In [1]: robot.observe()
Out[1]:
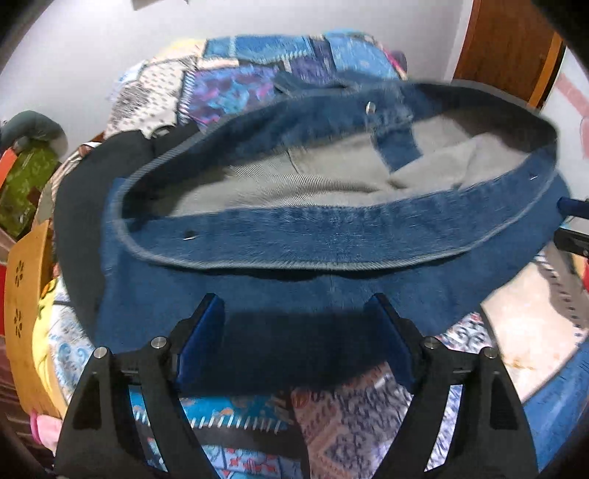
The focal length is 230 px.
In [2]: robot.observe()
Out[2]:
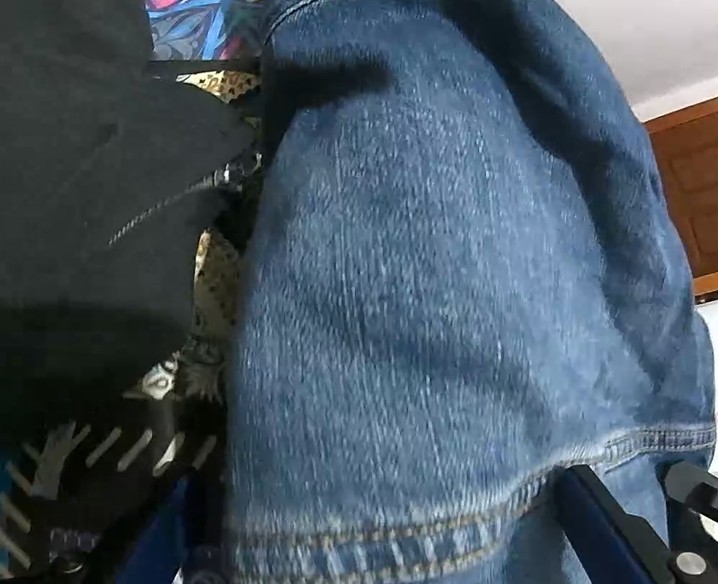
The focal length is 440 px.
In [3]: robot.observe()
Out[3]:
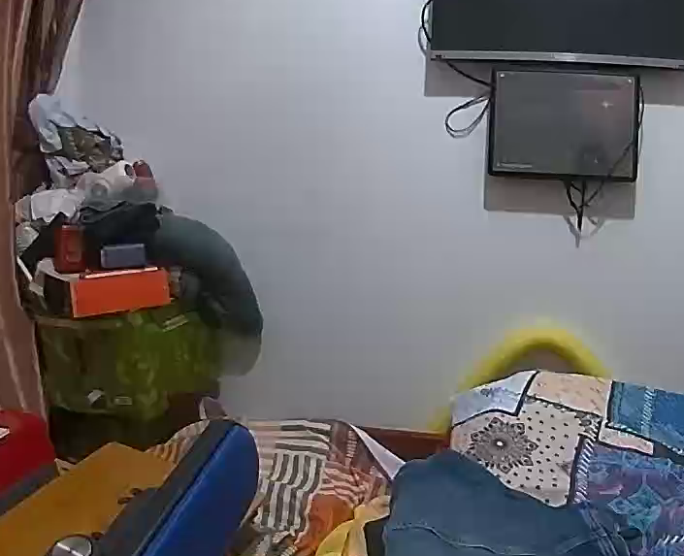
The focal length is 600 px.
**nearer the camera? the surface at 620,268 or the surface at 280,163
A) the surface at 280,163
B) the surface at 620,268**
B

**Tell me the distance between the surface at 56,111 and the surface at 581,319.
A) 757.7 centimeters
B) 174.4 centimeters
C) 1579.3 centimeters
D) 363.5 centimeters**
B

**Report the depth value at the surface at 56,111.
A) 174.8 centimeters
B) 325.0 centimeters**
A

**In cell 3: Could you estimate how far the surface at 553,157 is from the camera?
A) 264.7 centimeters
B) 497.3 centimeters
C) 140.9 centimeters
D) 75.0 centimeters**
C

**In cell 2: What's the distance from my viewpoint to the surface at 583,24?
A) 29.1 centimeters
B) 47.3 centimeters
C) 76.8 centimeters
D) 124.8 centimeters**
D

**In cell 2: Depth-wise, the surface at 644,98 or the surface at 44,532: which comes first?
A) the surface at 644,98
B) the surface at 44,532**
B

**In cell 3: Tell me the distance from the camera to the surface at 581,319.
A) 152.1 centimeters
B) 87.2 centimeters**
A

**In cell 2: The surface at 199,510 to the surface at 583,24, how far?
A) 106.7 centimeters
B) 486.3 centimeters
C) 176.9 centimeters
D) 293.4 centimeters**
C

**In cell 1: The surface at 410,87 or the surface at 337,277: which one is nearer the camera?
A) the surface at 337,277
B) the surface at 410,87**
A

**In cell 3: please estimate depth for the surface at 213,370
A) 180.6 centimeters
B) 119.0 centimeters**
A

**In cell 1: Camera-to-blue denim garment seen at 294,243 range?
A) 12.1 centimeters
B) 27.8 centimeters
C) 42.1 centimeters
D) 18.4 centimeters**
A

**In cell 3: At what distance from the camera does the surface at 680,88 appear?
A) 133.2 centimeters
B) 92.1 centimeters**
A

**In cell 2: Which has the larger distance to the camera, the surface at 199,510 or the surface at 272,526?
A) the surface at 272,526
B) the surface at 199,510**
B

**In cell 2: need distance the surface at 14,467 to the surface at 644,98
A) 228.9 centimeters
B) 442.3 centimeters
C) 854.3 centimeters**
A

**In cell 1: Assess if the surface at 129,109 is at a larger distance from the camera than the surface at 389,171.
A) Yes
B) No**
A

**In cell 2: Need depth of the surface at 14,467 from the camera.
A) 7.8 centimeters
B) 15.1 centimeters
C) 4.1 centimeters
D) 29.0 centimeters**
A

